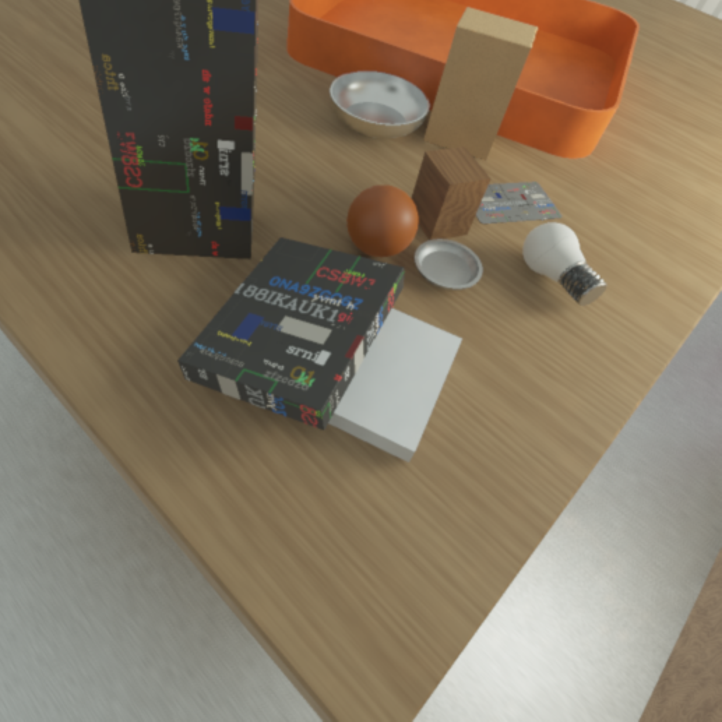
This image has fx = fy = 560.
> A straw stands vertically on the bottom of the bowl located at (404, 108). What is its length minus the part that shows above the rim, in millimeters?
25
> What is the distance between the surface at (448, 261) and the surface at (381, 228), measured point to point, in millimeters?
78
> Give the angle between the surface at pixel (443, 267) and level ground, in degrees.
0
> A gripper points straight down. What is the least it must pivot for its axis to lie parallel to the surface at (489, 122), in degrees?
0
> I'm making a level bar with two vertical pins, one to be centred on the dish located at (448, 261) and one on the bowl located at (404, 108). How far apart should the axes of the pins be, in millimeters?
218
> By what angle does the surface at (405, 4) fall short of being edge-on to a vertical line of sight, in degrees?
90
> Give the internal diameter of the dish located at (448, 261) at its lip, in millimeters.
50
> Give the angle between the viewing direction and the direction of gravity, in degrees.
37
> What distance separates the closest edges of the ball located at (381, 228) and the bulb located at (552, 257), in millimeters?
93
